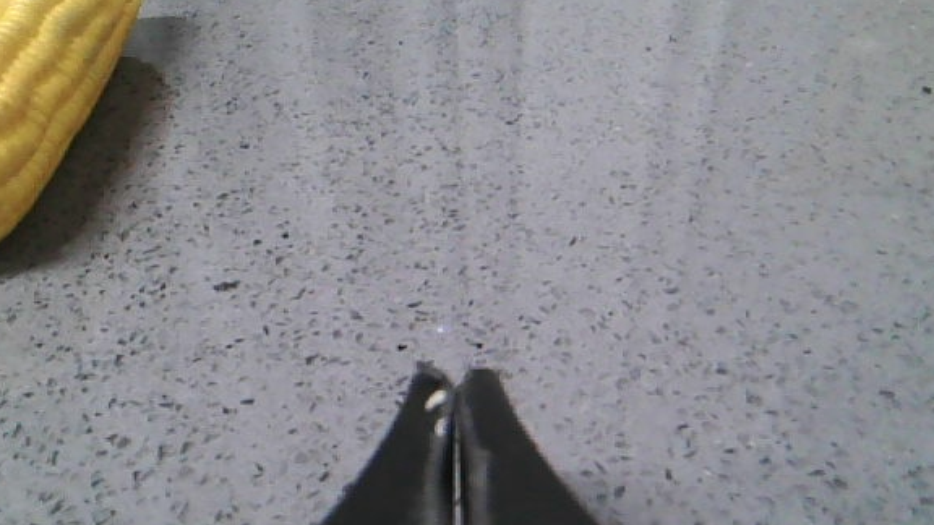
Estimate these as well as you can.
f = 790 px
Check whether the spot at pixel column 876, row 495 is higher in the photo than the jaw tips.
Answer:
no
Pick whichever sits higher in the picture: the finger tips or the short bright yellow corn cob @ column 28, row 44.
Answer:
the short bright yellow corn cob @ column 28, row 44
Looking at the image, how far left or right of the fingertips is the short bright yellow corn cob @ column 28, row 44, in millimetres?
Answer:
left: 115 mm
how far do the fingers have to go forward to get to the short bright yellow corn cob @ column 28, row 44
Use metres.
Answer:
about 0.124 m
